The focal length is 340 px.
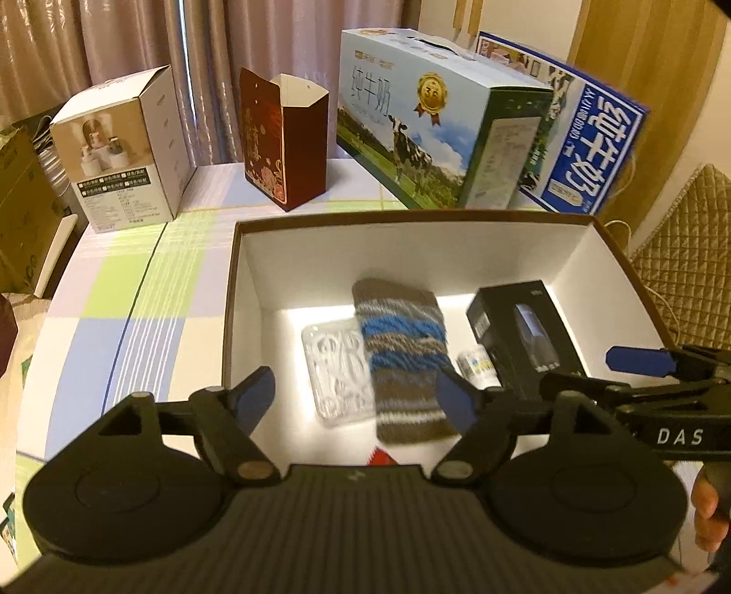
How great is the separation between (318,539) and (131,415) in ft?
0.220

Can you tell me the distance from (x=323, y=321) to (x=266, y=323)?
2.13 inches

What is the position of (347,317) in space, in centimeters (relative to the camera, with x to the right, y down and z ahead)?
(-0.9, 2.4, 31.0)

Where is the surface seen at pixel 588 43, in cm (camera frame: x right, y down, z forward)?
(36.4, -39.1, 33.5)

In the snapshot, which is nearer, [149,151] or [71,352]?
[71,352]

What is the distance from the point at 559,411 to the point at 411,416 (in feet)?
0.550

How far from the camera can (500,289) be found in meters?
0.304

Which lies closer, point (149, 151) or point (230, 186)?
point (149, 151)

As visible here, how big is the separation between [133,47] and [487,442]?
1.401 m

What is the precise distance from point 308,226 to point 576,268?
287mm

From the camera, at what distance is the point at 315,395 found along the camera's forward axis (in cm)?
25.6

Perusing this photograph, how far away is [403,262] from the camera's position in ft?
0.959

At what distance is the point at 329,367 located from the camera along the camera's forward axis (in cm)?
27.0

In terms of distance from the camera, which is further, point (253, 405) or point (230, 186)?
point (230, 186)

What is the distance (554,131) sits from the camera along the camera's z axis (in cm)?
38.9

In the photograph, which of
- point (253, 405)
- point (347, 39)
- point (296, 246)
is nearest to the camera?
point (253, 405)

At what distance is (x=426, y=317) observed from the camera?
29.6 cm

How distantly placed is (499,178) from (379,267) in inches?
7.69

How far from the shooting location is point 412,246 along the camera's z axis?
0.278 meters

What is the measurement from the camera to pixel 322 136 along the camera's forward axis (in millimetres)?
369

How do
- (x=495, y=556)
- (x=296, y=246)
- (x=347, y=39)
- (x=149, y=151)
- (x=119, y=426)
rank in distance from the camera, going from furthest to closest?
1. (x=347, y=39)
2. (x=149, y=151)
3. (x=296, y=246)
4. (x=119, y=426)
5. (x=495, y=556)

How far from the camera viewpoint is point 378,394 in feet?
0.769

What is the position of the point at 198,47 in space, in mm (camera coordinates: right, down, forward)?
(-526, -806, 823)
